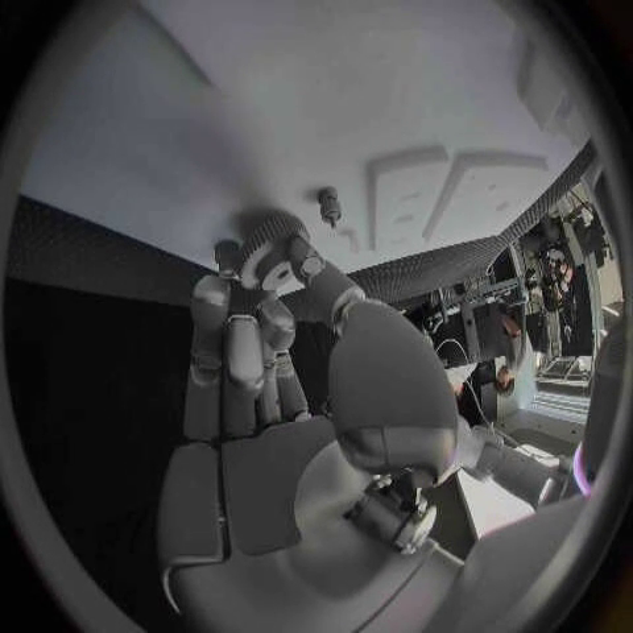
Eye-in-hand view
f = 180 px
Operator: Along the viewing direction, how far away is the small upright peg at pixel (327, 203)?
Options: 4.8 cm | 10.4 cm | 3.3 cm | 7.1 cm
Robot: 10.4 cm
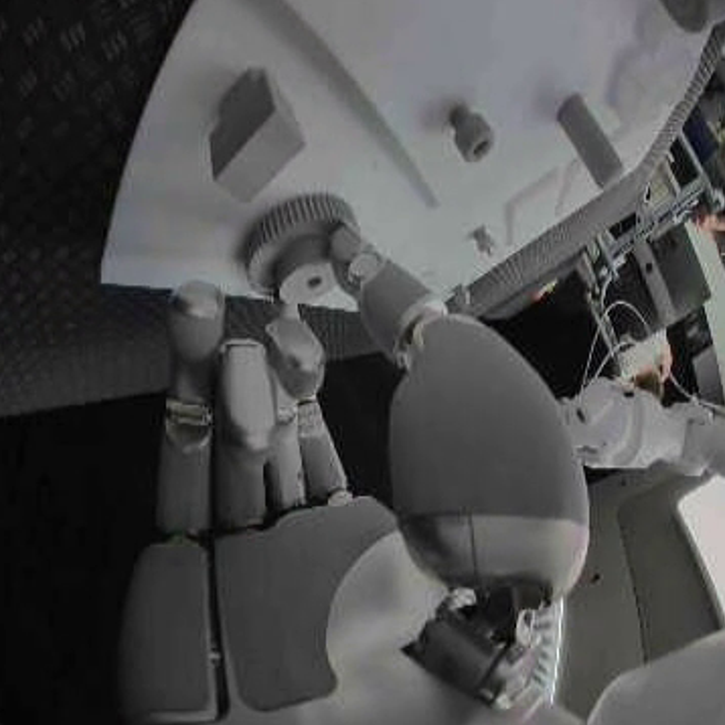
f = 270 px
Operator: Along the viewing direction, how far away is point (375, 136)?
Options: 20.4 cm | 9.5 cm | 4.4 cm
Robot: 9.5 cm
